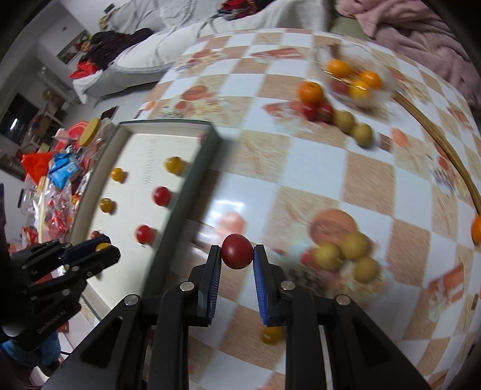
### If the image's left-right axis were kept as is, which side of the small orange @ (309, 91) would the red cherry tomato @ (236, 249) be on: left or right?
Left

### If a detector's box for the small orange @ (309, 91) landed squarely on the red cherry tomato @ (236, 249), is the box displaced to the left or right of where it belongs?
Left

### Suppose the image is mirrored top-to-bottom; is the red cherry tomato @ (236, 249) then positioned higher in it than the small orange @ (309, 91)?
Yes

